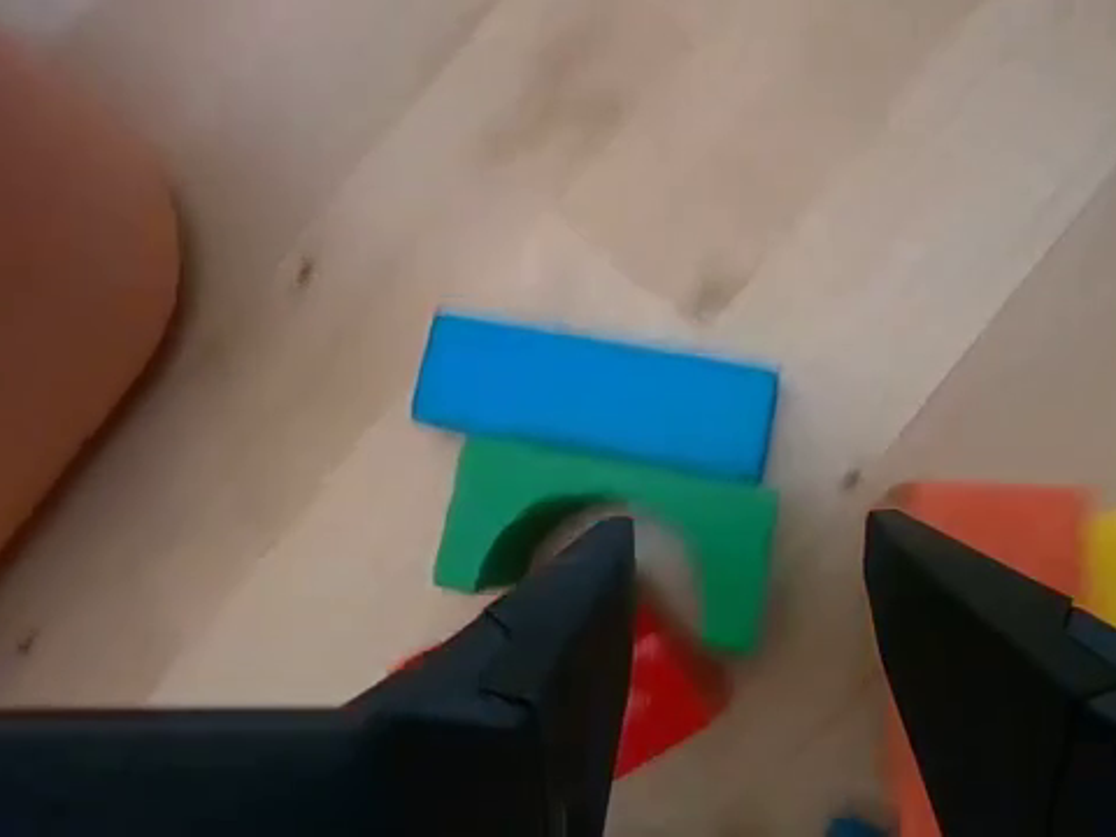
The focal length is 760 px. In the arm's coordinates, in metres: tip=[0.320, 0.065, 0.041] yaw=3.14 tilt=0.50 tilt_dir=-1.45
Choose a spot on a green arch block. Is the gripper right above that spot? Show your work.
Green arch block: at (521, 487)
Spot straight below the gripper: (738, 555)
Error right in the picture: about -0.040 m
Error up in the picture: about 0.012 m
Picture right, in the arm's axes = (cos(yaw), sin(yaw)) = (cos(3.14), sin(3.14)) = (-1.000, 0.002)
Picture up, in the arm's axes = (-sin(yaw), cos(yaw)) = (-0.002, -1.000)
Move = error right * picture right + error up * picture up = -0.040 * (-1.000, 0.002) + 0.012 * (-0.002, -1.000) = (0.040, -0.012) m
New position = tip + move = (0.320, 0.065) + (0.040, -0.012) = (0.360, 0.053) m
Distance to move = sqrt(0.040^2 + (-0.012)^2) = 0.042 m
Lined up (within 0.02 m)? 0.042 >= 0.02, so no
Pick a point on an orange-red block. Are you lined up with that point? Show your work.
Orange-red block: at (1019, 521)
Spot straight below the gripper: (738, 555)
Error right in the picture: about 0.047 m
Error up in the picture: about 0.005 m
Picture right, in the arm's axes = (cos(yaw), sin(yaw)) = (cos(3.14), sin(3.14)) = (-1.000, 0.002)
Picture up, in the arm's axes = (-sin(yaw), cos(yaw)) = (-0.002, -1.000)
Move = error right * picture right + error up * picture up = 0.047 * (-1.000, 0.002) + 0.005 * (-0.002, -1.000) = (-0.047, -0.005) m
New position = tip + move = (0.320, 0.065) + (-0.047, -0.005) = (0.273, 0.060) m
Distance to move = sqrt((-0.047)^2 + (-0.005)^2) = 0.047 m
Lined up (within 0.02 m)? 0.047 >= 0.02, so no
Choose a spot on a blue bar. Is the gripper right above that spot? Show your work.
Blue bar: at (647, 405)
Spot straight below the gripper: (738, 555)
Error right in the picture: about -0.017 m
Error up in the picture: about 0.029 m
Picture right, in the arm's axes = (cos(yaw), sin(yaw)) = (cos(3.14), sin(3.14)) = (-1.000, 0.002)
Picture up, in the arm's axes = (-sin(yaw), cos(yaw)) = (-0.002, -1.000)
Move = error right * picture right + error up * picture up = -0.017 * (-1.000, 0.002) + 0.029 * (-0.002, -1.000) = (0.017, -0.029) m
New position = tip + move = (0.320, 0.065) + (0.017, -0.029) = (0.337, 0.036) m
Distance to move = sqrt(0.017^2 + (-0.029)^2) = 0.034 m
Lined up (within 0.02 m)? 0.034 >= 0.02, so no
